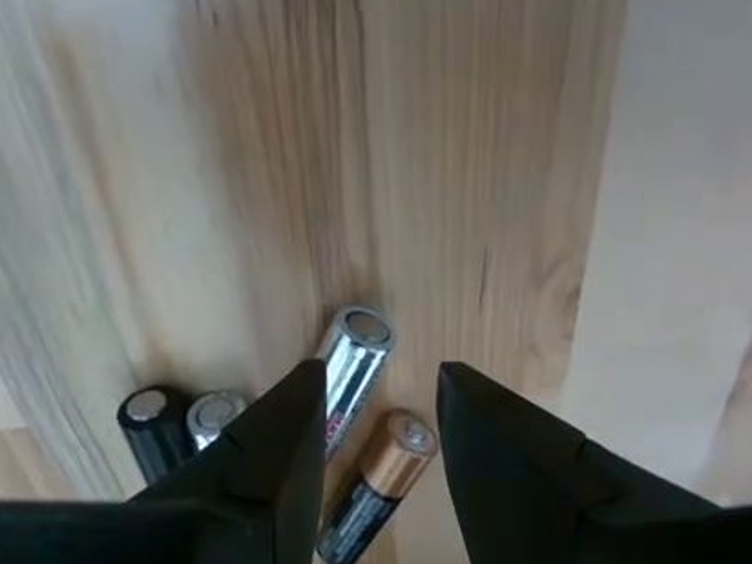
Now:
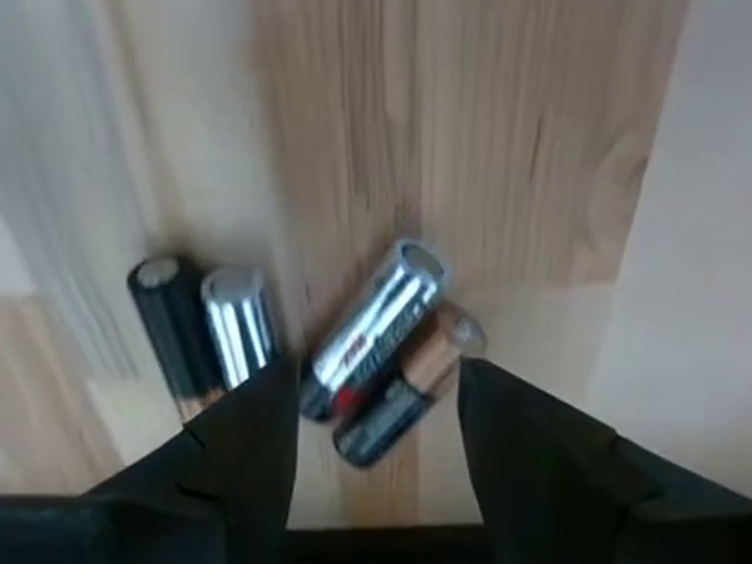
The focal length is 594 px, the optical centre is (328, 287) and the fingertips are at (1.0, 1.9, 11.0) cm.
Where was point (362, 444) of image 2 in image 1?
[339, 546]
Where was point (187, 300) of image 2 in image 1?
[174, 429]
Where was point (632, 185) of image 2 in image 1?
[569, 309]
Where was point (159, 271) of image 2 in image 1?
[147, 405]
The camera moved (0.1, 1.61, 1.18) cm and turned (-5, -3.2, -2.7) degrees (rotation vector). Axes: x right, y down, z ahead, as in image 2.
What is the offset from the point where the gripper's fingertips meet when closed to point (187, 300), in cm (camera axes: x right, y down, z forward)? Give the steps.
Same point in image 1: (174, 429)
Lens distortion: small
Without the rotation = (174, 429) rotated by (5, 3.2, 2.7) degrees = (206, 367)
Disparity in y = 367 - 300 = 67 px
Pixels from centre = 367 - 287 = 80 px
Depth = (focal length * move down - pixels from centre * move ahead) / disparity = (594 * 1.61 - 80 * 1.18) / 67 = (956.34 - 94.4) / 67 = 861.94 / 67 = 12.9 cm
Right of the camera = (x - centre x) * depth / focal length = (187 - 328) * 12.9 / 594 = -3.1 cm
Down from the camera = (y - centre y) * depth / focal length = (300 - 287) * 12.9 / 594 = 0.3 cm
Offset = (right, down, depth) - fingertips = (-3.1, 0.3, 12.9) - (1.0, 1.9, 11.0) = (-4.1, -1.6, 1.9) cm
Between the fingers? no
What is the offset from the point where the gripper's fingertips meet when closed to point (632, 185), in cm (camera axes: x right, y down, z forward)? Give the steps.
Same point in image 1: (569, 309)
Lens distortion: small
Without the rotation = (569, 309) rotated by (5, 3.2, 2.7) degrees = (608, 269)
Disparity in y = 269 - 185 = 84 px
Pixels from centre = 269 - 287 = -18 px
Depth = (focal length * move down - pixels from centre * move ahead) / disparity = (594 * 1.61 - (-18) * 1.18) / 84 = (956.34 - (-21.24)) / 84 = 977.58 / 84 = 11.6 cm
Right of the camera = (x - centre x) * depth / focal length = (632 - 328) * 11.6 / 594 = 5.9 cm
Down from the camera = (y - centre y) * depth / focal length = (185 - 287) * 11.6 / 594 = -2.0 cm
Offset = (right, down, depth) - fingertips = (5.9, -2.0, 11.6) - (1.0, 1.9, 11.0) = (4.9, -3.9, 0.6) cm
Between the fingers? no
